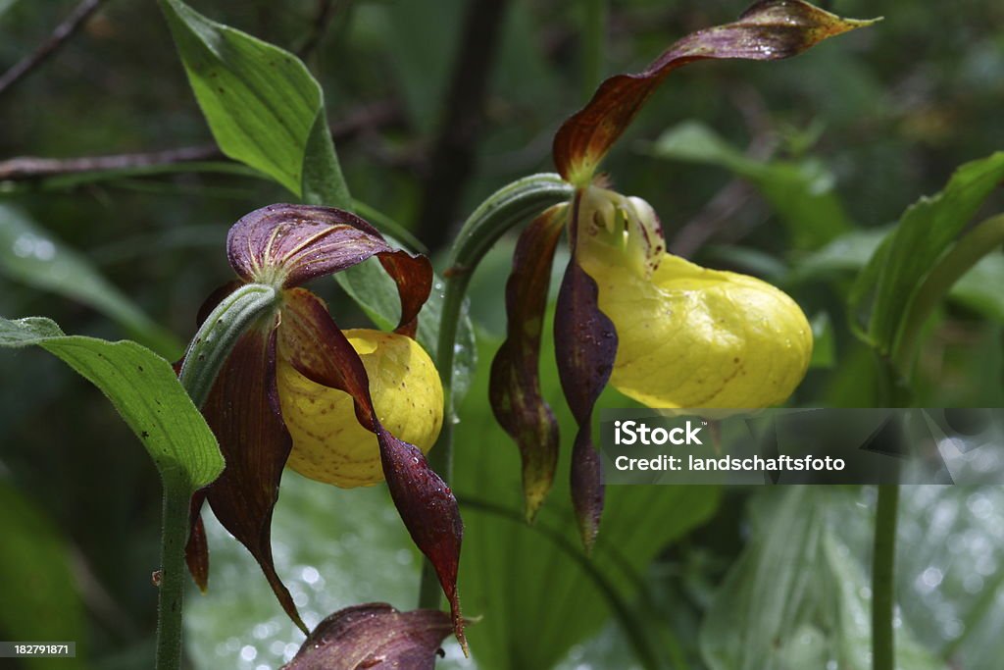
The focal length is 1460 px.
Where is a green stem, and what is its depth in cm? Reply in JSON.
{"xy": [455, 293], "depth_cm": 20.6}
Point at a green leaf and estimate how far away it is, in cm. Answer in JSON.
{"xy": [772, 181], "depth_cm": 34.6}
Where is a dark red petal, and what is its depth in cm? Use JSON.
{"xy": [584, 380], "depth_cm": 20.2}
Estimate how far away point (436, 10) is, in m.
0.431
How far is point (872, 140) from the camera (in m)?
0.447
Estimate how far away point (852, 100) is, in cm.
45.0
